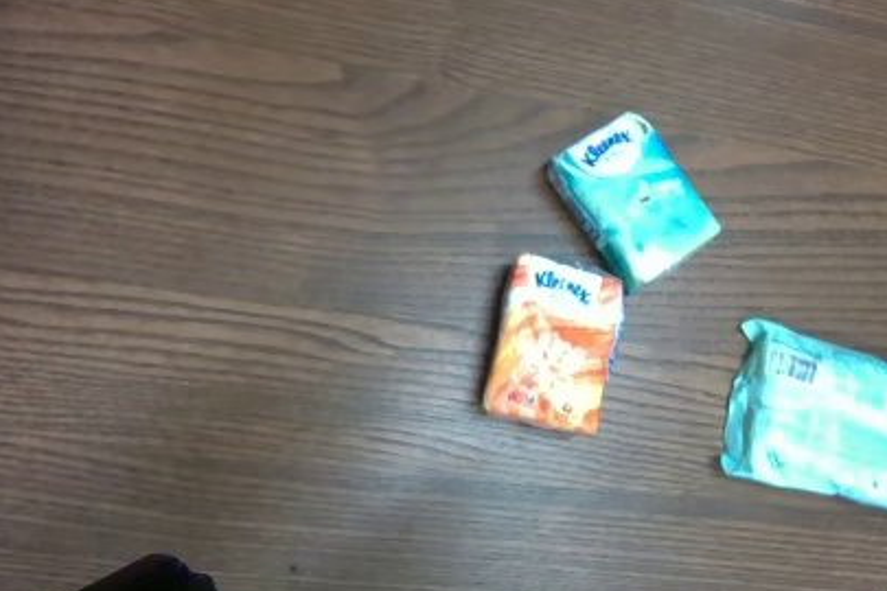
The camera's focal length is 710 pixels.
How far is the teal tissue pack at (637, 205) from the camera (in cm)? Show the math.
Physical size ≈ 7.4 cm
Opposite edges: (589, 136), (678, 263)
Size in the image = √((678 - 589)² + (263 - 136)²) = 155 px
Depth = focal length × physical size / size in the image = 710 × 7.4 / 155 = 33.9 cm
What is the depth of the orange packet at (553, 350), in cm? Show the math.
Physical size ≈ 7.2 cm
Opposite edges: (537, 423), (573, 267)
Size in the image = √((573 - 537)² + (423 - 267)²) = 160 px
Depth = focal length × physical size / size in the image = 710 × 7.2 / 160 = 31.9 cm
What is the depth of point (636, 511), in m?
0.348
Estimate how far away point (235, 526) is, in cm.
30.8
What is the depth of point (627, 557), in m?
0.344
